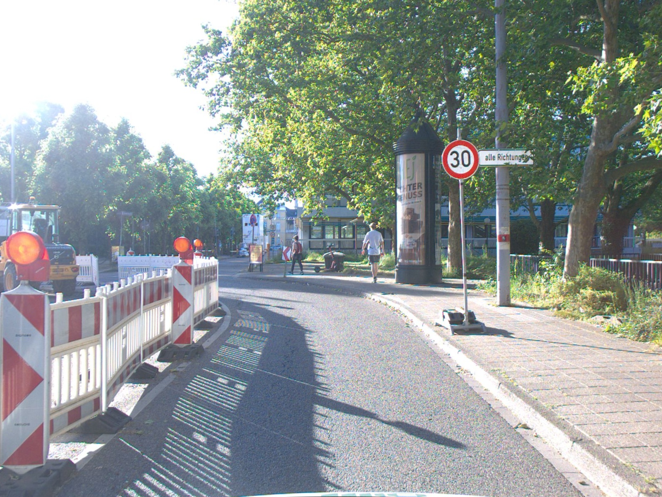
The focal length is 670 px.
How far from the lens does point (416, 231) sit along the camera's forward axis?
2123 cm

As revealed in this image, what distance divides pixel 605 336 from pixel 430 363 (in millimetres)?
2640

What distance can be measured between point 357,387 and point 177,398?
6.11 feet

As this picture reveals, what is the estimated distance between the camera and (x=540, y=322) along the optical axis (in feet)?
36.6

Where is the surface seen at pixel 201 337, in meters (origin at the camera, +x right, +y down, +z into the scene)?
(-2.05, 1.34, 10.58)

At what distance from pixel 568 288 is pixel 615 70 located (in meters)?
4.60

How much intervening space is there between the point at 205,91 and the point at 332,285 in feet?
24.5

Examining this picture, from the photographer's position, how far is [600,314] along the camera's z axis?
1141 cm

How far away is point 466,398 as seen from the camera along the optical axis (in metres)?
6.62

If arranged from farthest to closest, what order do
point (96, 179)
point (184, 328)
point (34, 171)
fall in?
point (34, 171), point (96, 179), point (184, 328)

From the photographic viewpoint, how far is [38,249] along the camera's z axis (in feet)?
65.1

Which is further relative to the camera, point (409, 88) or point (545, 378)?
point (409, 88)

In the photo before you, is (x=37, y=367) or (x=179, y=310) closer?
(x=37, y=367)

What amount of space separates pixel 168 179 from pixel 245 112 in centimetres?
3451

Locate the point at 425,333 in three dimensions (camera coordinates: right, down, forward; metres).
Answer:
(1.57, 1.34, 11.09)

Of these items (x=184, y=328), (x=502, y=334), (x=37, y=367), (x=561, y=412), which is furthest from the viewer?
(x=502, y=334)

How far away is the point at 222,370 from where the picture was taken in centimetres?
798

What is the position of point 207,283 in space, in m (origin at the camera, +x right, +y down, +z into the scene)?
(-2.28, 0.62, 12.39)

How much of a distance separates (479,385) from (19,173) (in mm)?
45288

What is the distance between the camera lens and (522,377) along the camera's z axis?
6945mm

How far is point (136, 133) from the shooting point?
4755cm

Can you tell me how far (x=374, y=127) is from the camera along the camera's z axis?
27.2m

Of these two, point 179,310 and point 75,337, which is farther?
point 179,310
